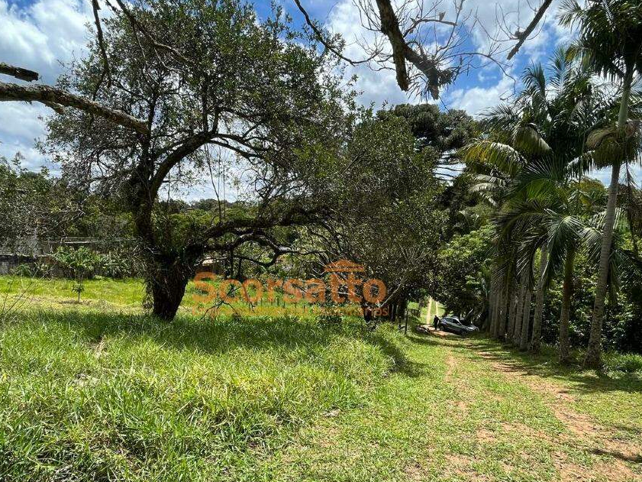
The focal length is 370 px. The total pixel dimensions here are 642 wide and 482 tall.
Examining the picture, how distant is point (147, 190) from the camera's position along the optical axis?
7.56 m

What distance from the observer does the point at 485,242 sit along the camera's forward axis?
16.7 metres

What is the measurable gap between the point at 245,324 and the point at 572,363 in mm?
8135

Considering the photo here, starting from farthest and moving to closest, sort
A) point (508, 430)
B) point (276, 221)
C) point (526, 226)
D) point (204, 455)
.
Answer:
point (526, 226) > point (276, 221) > point (508, 430) > point (204, 455)

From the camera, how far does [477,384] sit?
22.3 feet

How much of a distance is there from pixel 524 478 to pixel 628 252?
8626mm

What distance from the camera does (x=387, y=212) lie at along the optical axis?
9.28 m

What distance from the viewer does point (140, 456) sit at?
2.62 meters

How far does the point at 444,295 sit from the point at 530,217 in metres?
10.7

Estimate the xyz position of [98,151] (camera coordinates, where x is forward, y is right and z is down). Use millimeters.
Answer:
(7311, -4424, -1712)

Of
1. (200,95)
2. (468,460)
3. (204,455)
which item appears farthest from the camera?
(200,95)

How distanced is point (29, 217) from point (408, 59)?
773 centimetres

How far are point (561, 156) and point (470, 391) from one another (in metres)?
7.96

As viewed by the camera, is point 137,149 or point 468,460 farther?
point 137,149

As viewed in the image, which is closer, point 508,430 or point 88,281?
point 508,430

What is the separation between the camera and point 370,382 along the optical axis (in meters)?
5.74

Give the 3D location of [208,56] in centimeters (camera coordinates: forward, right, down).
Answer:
(663, -195, -304)

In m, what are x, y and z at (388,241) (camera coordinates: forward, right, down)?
(9.81, 1.65, 0.10)

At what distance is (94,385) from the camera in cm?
325

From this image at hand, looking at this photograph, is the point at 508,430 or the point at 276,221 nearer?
the point at 508,430

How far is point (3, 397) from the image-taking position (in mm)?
2618

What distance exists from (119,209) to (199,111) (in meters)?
2.96

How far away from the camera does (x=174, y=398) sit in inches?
132
